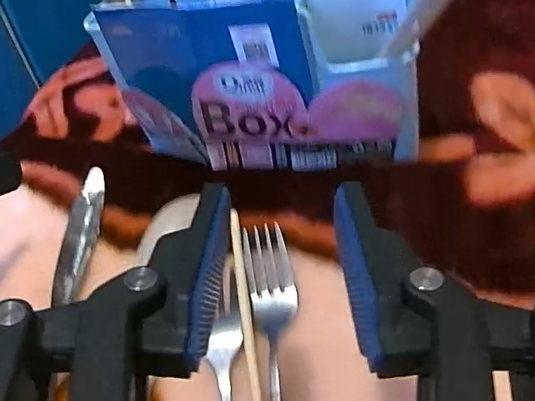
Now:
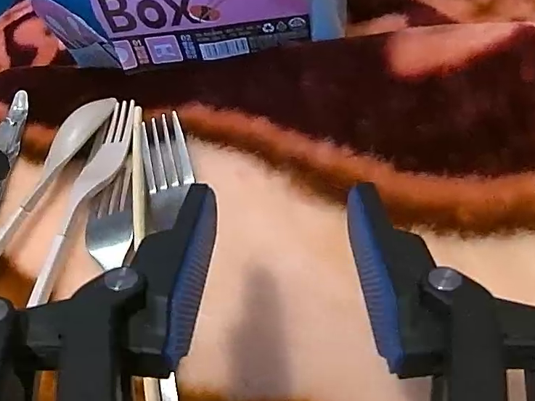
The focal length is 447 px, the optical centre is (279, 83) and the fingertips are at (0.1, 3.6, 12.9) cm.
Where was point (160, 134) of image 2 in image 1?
[262, 242]
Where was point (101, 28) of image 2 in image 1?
[197, 128]
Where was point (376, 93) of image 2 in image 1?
[455, 219]
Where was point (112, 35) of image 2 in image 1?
[206, 135]
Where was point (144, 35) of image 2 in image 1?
[239, 140]
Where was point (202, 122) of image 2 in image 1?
[298, 233]
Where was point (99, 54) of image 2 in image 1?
[185, 148]
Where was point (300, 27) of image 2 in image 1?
[385, 149]
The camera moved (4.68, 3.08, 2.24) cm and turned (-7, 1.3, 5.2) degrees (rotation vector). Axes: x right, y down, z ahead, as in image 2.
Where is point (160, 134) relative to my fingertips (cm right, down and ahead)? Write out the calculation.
Same point in image 1: (262, 242)
Lens distortion: small
With the camera's turn undone = (262, 242) rotated by (7, -1.3, -5.2) degrees = (264, 184)
Disparity in x = 264 − 160 = 104 px
Pixels from centre = 264 − 279 = -15 px
Depth = (focal length × move right − pixels from centre × move ahead) / disparity = (447 × 4.68 − (-15) × 2.24) / 104 = (2091.96 − (-33.6)) / 104 = 2125.56 / 104 = 20.4 cm
Right of the camera ≈ -5.6 cm
Down from the camera ≈ 2.4 cm
From the fingertips = (right, down, depth) − fingertips = (-5.6, 2.4, 20.4) − (0.1, 3.6, 12.9) = (-5.7, -1.2, 7.5) cm
Is that point where the fingertips would close? no
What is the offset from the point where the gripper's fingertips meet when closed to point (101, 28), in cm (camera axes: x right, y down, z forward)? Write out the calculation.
Same point in image 1: (197, 128)
Lens distortion: too large to triangulate
Depth ≈ 23.4 cm
Right of the camera ≈ -9.9 cm
Down from the camera ≈ -3.0 cm
From the fingertips = (right, down, depth) − fingertips = (-9.9, -3.0, 23.4) − (0.1, 3.6, 12.9) = (-10.0, -6.6, 10.5) cm
Is that point where the fingertips would close? no
